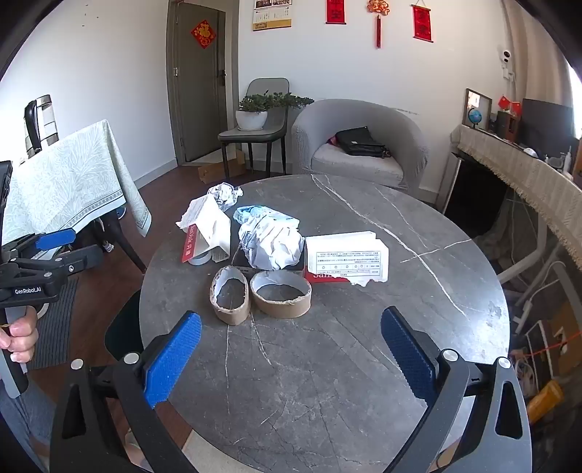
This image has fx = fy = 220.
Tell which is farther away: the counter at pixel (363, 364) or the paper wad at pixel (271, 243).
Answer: The paper wad.
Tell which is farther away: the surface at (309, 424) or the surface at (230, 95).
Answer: The surface at (230, 95).
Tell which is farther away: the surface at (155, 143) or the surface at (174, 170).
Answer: The surface at (174, 170).
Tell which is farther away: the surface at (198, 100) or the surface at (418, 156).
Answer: The surface at (198, 100).
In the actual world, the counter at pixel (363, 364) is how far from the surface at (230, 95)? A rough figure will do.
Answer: 10 feet.
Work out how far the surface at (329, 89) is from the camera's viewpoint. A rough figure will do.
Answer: 4 feet.
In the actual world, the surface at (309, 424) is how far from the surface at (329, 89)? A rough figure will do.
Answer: 6 feet.
